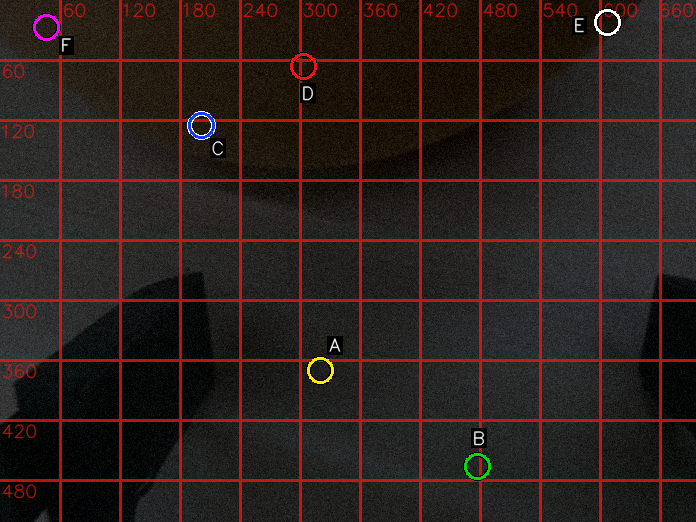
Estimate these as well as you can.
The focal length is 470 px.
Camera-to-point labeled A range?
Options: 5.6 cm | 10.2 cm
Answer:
10.2 cm
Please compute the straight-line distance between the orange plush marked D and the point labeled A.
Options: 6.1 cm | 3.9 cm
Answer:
6.1 cm
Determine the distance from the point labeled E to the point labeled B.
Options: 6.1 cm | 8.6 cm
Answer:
8.6 cm
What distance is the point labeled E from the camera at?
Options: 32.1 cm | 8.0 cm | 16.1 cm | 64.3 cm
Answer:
8.0 cm
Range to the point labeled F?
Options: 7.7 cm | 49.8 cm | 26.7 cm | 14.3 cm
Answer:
7.7 cm
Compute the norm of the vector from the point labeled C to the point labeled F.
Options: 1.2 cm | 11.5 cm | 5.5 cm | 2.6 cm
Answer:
2.6 cm
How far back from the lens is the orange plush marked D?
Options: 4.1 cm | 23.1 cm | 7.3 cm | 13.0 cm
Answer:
7.3 cm
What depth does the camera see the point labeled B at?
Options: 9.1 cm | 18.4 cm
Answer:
9.1 cm
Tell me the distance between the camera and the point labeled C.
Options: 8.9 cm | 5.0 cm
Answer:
8.9 cm
